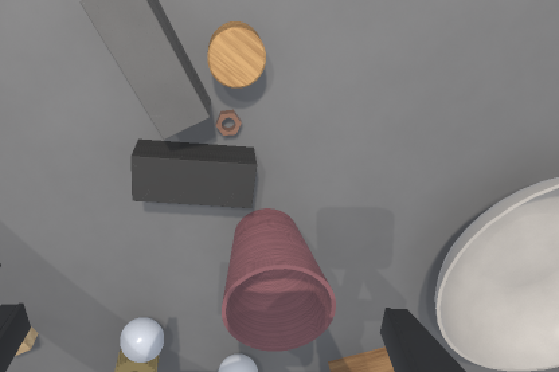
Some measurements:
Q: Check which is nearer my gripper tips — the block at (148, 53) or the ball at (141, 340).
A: the block
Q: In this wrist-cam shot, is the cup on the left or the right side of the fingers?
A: right
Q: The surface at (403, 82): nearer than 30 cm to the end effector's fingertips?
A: yes
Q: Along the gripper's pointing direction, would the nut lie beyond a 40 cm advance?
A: no
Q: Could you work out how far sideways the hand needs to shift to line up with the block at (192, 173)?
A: left: 2.2 cm
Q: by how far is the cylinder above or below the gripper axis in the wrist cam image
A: up: 3.8 cm
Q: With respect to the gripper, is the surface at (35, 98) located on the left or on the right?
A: left
